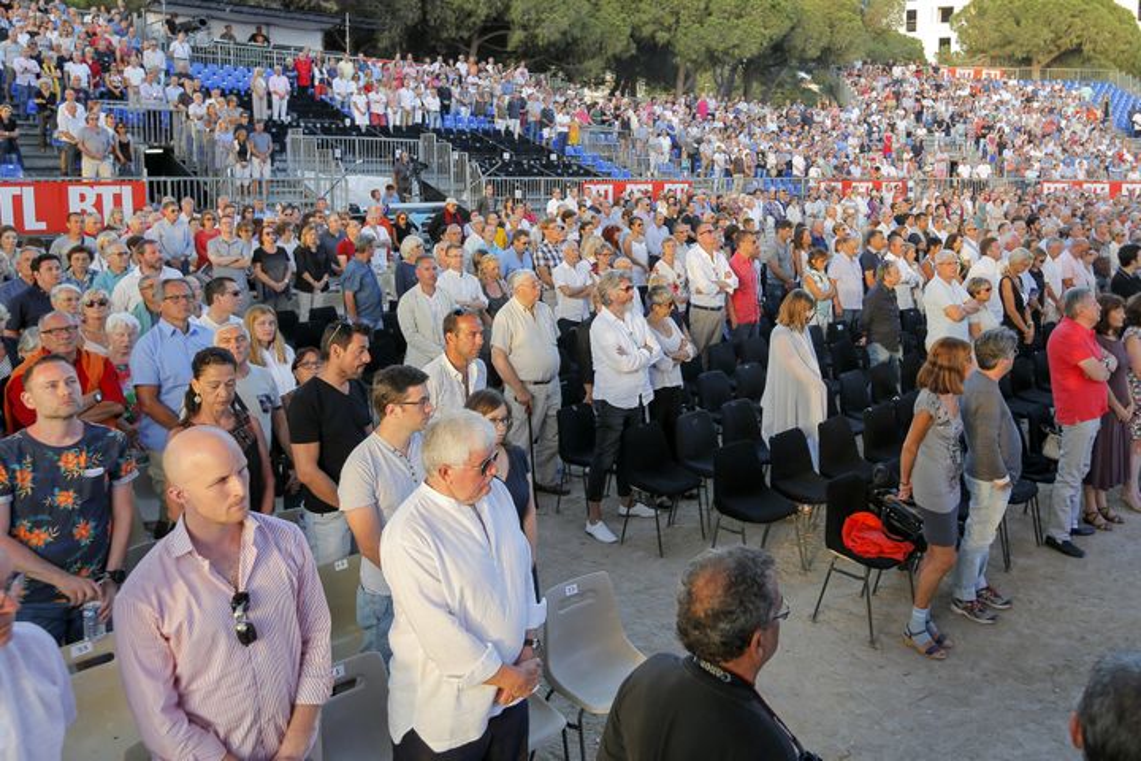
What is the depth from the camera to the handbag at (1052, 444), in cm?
733.2
